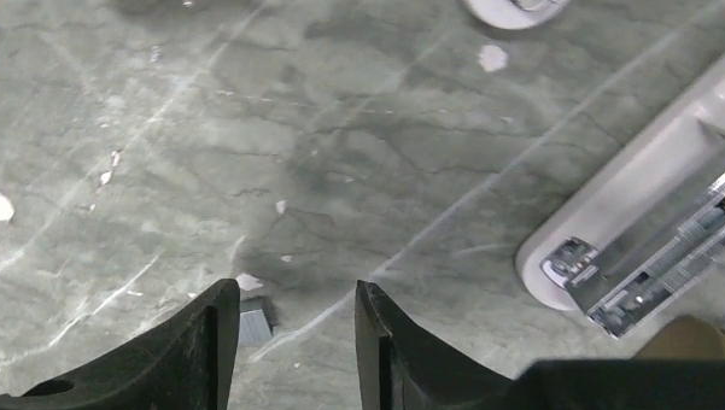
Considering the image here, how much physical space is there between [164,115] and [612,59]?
0.382 feet

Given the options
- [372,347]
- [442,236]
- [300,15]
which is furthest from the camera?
[442,236]

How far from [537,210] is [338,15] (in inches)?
3.16

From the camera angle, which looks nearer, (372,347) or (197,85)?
(372,347)

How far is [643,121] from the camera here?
0.149 m

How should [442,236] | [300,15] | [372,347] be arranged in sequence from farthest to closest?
[442,236], [300,15], [372,347]

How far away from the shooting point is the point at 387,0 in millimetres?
128

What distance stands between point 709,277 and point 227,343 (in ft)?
0.505

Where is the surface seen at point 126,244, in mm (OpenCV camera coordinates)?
(-71, 12, 151)

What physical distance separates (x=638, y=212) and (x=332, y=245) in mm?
85

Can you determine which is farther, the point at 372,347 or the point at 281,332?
the point at 281,332

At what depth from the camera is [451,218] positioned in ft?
0.516

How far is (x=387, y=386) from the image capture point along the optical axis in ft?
0.267

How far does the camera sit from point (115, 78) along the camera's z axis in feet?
0.425

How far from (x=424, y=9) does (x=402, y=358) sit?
0.085 m

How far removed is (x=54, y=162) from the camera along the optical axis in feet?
0.452

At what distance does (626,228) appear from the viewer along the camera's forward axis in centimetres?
15.0

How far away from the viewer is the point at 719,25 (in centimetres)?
13.9

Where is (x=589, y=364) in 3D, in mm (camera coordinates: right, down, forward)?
(15, 11, 36)

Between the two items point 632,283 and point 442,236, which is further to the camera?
point 442,236

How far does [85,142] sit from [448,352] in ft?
0.358

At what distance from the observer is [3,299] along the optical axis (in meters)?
0.156

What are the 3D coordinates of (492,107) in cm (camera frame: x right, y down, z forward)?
(3.4, -2.6, 14.3)
